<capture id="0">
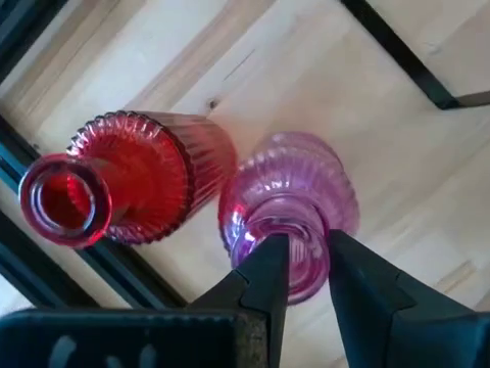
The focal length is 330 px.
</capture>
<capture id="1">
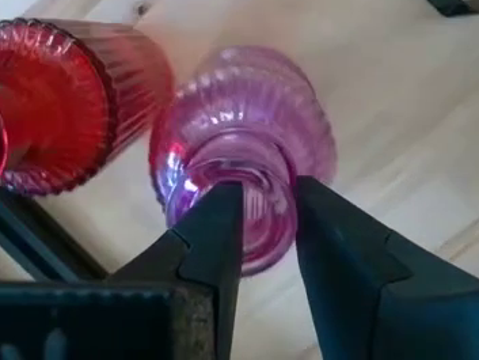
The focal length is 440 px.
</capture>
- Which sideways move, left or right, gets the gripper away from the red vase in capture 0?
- right
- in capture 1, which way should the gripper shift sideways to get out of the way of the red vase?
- right
